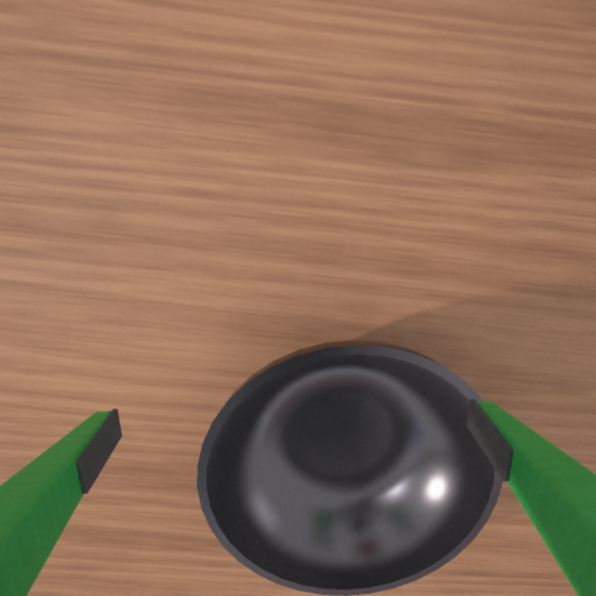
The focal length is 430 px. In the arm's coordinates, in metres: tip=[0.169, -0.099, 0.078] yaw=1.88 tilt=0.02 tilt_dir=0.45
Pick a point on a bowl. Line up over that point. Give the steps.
Bowl: at (346, 469)
Spot straight below the gripper: (293, 361)
Offset right in the picture: about 0.019 m
Offset up in the picture: about -0.058 m
Picture right, in the arm's axes = (cos(yaw), sin(yaw)) = (cos(1.88), sin(1.88)) = (-0.304, 0.953)
Picture up, in the arm's axes = (-sin(yaw), cos(yaw)) = (-0.953, -0.304)
Move = offset right * picture right + offset up * picture up = 0.019 * (-0.304, 0.953) + (-0.058) * (-0.953, -0.304) = (0.049, 0.036) m
New position = tip + move = (0.169, -0.099) + (0.049, 0.036) = (0.218, -0.063) m
Length of the move = sqrt(0.049^2 + 0.036^2) = 0.061 m
Lined up already (within 0.02 m)? 0.061 >= 0.02, so no
